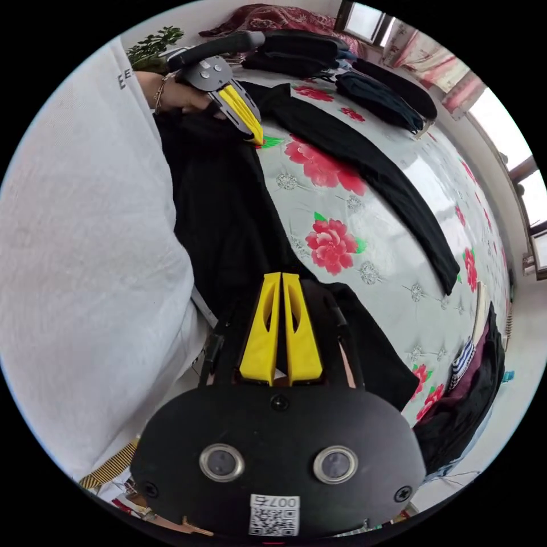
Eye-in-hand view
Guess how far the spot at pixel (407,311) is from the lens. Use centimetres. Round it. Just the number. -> 22
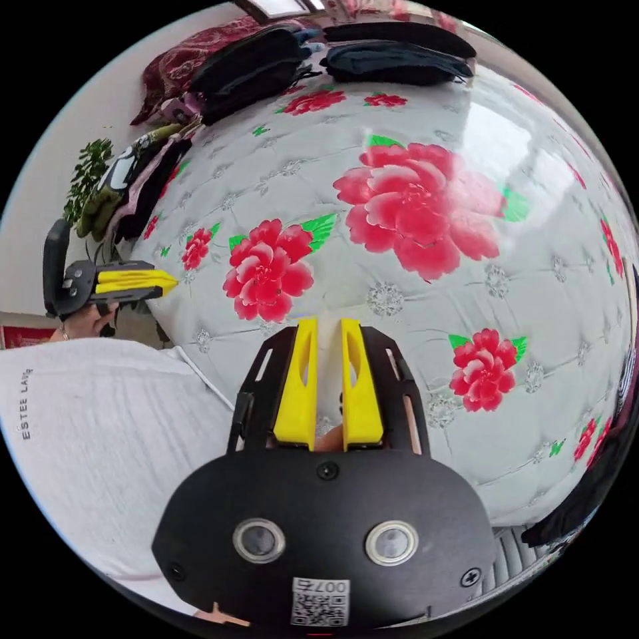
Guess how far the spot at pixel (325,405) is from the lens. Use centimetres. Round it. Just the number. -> 18
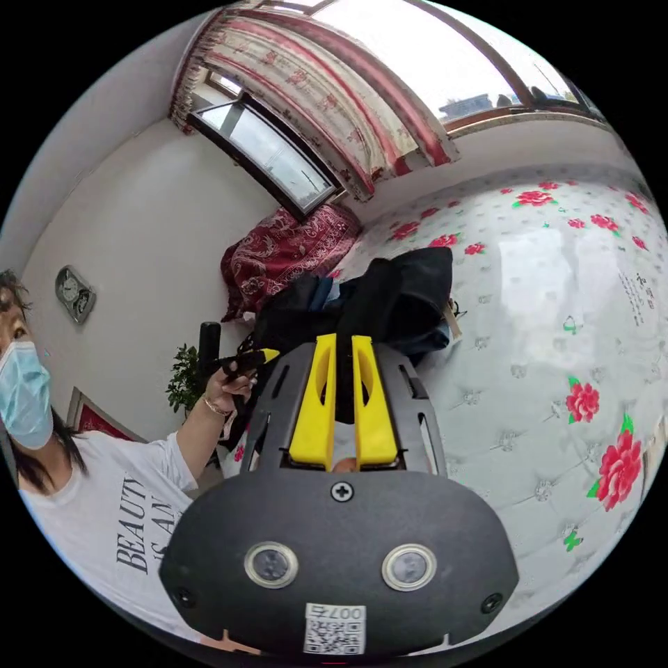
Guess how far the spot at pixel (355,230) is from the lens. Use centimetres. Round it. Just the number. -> 154
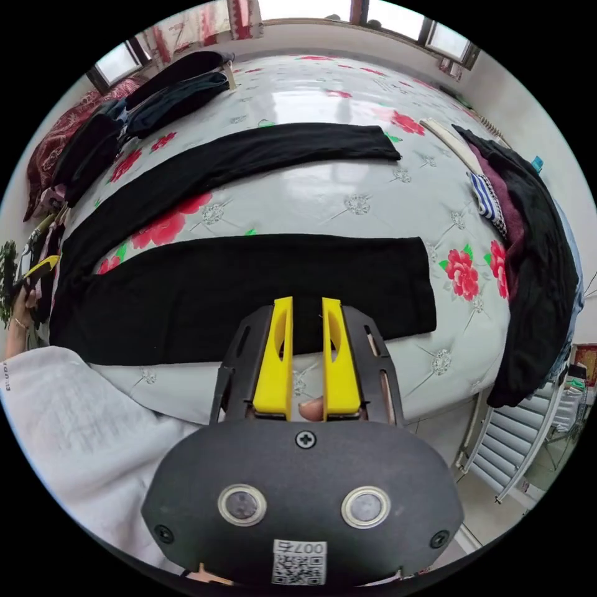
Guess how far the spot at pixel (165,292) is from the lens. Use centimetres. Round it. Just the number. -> 19
